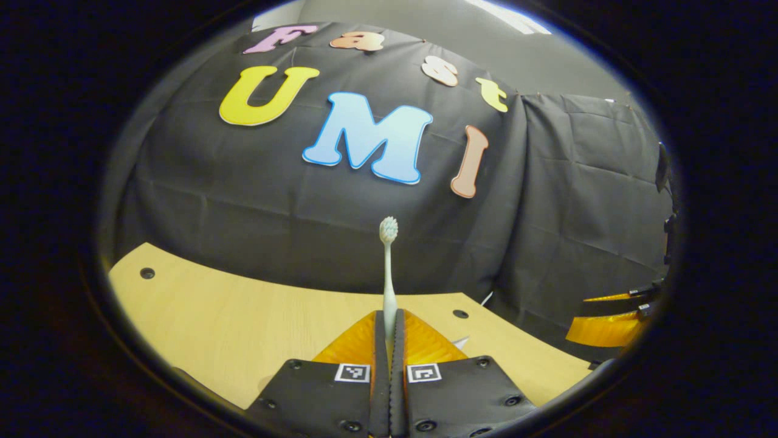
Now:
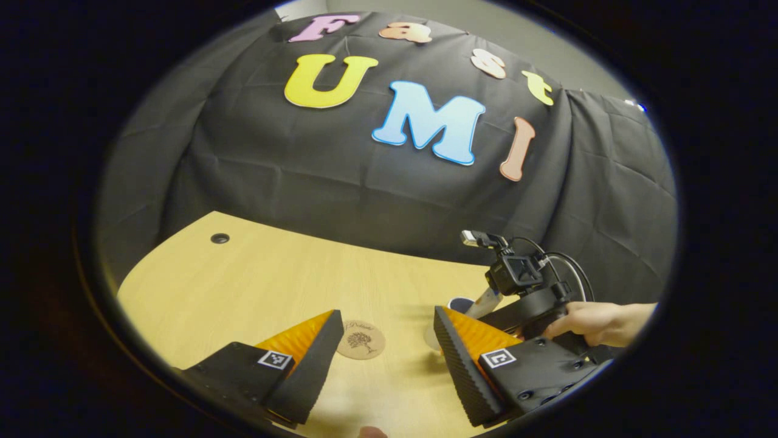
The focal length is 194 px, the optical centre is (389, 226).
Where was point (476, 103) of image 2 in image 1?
[422, 112]
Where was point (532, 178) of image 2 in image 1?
[488, 192]
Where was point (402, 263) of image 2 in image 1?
[341, 307]
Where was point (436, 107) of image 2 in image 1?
[377, 119]
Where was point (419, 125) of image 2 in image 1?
[356, 140]
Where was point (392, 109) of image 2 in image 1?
[327, 124]
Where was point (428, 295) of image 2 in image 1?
hidden
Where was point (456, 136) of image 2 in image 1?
[399, 151]
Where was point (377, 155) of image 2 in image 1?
[308, 178]
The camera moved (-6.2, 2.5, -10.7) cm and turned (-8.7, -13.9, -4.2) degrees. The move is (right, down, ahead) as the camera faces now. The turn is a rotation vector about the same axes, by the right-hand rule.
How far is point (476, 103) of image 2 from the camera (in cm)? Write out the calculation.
Match in image 1: (422, 112)
Lens distortion: too large to triangulate
Estimated depth: about 64.6 cm
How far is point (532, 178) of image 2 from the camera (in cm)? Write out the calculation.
Match in image 1: (488, 192)
Lens distortion: too large to triangulate
Estimated depth: about 78.7 cm
